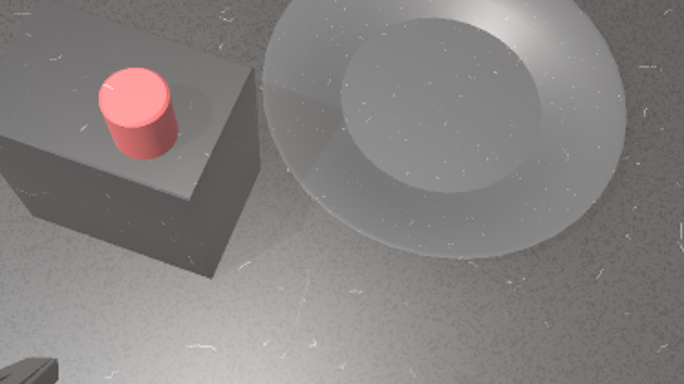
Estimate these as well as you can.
distance camera to pixel column 236, row 32	0.45 m
extra depth of pixel column 253, row 379 over the box at column 85, row 161	0.06 m
pixel column 673, row 297 distance to camera	0.40 m
the cylinder at column 139, row 112 camera depth	0.28 m
the box at column 85, row 161–the cylinder at column 139, row 112 distance	0.04 m
